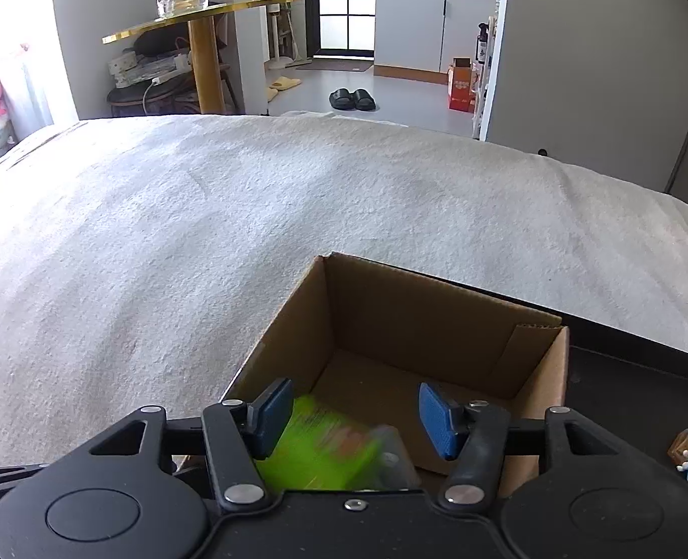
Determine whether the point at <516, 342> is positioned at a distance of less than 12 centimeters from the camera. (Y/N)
N
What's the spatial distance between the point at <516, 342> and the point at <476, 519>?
Around 17.6 centimeters
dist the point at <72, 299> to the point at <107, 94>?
Around 141.3 centimeters
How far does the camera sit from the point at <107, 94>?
Around 123.9 centimeters
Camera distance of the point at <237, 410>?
Around 9.4 centimeters
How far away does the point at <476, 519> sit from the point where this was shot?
Around 4.8 centimeters
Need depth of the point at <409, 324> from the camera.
Around 23.4 centimeters
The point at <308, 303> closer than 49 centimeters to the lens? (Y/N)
Y
